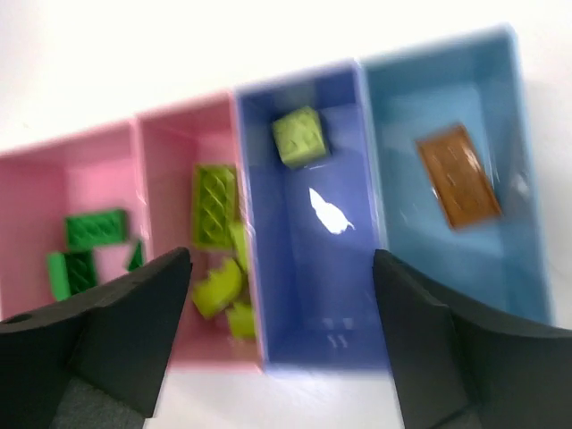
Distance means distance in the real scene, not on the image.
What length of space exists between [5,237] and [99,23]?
8.36 inches

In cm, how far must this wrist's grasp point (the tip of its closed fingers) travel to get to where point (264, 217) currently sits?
7.8

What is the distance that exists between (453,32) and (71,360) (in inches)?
10.75

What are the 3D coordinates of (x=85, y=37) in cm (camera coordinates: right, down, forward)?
(-20.3, -16.9, 33.7)

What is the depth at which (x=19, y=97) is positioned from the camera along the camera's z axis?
0.364 m

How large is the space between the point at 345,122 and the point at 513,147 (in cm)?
11.2

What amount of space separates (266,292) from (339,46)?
186mm

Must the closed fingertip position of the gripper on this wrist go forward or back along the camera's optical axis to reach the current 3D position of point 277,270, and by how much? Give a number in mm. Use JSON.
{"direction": "forward", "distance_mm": 86}

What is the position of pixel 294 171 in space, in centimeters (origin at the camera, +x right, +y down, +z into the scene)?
(0.0, -3.1, 26.7)

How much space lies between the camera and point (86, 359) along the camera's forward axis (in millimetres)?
75

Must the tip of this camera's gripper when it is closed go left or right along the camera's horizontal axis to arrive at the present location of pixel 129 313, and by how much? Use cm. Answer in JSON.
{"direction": "left", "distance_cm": 3.9}

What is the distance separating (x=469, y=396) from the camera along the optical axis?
67 mm

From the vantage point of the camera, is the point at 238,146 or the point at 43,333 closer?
the point at 43,333

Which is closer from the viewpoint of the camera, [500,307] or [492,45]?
[492,45]

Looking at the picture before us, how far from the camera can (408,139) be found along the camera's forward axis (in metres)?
0.241

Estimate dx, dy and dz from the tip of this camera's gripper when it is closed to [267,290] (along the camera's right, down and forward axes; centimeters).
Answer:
(-1.0, 2.9, 6.7)

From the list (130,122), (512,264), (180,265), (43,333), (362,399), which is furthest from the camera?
(362,399)

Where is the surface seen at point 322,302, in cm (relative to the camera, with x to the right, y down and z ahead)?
(2.1, 6.7, 26.0)

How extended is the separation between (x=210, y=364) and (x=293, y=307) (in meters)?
0.070

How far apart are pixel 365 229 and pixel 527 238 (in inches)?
4.00

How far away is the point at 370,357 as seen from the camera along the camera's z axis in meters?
0.188

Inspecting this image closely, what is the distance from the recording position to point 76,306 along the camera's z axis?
8.4cm

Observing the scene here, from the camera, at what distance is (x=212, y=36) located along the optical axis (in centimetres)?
29.4

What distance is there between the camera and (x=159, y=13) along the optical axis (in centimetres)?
31.0

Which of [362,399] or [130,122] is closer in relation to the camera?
[130,122]

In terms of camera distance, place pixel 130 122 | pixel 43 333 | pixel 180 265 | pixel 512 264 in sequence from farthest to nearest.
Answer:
pixel 130 122
pixel 512 264
pixel 180 265
pixel 43 333

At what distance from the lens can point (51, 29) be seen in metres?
0.350
